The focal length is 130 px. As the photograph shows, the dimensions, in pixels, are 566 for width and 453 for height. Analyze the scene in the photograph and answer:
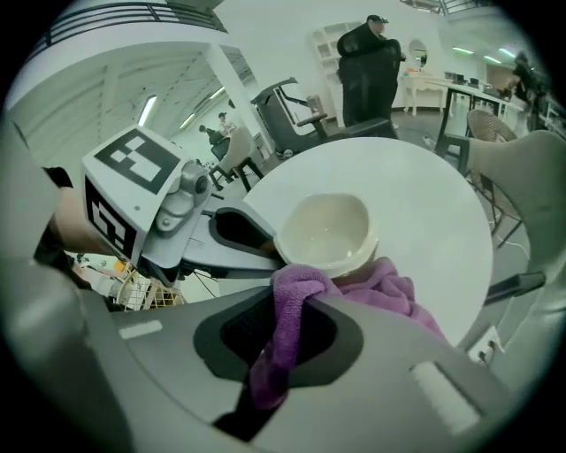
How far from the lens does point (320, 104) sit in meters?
2.157

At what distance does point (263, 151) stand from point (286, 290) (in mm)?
2967

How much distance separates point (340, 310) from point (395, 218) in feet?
0.560

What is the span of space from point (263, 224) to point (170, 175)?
0.106 meters

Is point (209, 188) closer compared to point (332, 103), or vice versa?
point (209, 188)

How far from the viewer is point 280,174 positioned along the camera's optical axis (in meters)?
0.371

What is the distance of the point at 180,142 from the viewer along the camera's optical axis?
3.289m

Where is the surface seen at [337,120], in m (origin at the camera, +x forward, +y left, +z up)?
(2.180, -1.090, 2.001)

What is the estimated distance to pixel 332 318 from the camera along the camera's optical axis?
0.060 metres

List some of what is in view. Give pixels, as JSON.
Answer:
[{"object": "purple cloth", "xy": [389, 287]}]

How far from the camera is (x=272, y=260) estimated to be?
0.132 meters

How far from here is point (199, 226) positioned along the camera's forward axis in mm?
105

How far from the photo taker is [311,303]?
76 mm

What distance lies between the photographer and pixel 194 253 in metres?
0.091

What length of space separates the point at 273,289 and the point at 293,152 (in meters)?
2.394

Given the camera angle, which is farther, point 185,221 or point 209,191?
point 209,191

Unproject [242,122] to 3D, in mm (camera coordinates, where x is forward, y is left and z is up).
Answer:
(2273, 794, 1987)

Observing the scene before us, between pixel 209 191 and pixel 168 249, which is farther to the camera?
pixel 209 191
